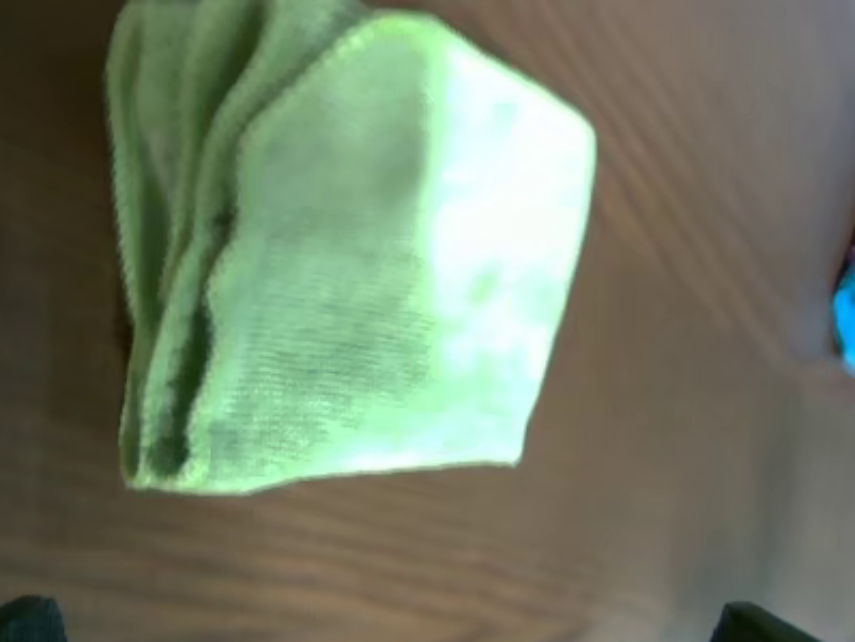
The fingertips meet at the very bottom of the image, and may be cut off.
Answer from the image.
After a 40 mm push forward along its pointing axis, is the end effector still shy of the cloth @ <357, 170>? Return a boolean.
True

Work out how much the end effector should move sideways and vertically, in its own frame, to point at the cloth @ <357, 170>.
Left: 4 mm and up: 48 mm

